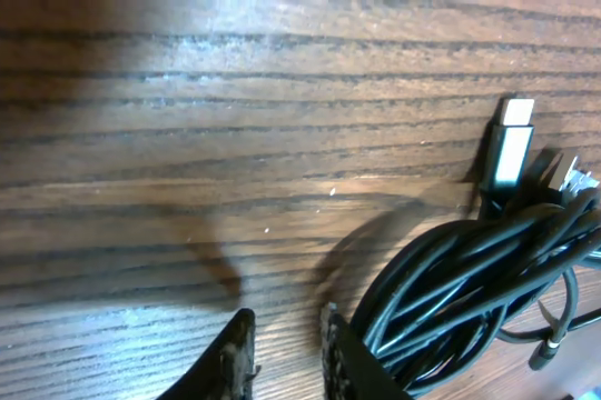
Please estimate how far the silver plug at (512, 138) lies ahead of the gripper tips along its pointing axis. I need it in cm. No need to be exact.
It's 4 cm.
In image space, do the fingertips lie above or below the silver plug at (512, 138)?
The fingertips appear below the silver plug at (512, 138) in the camera image.
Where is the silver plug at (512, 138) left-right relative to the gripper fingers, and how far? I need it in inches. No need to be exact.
3 in right, more or less.
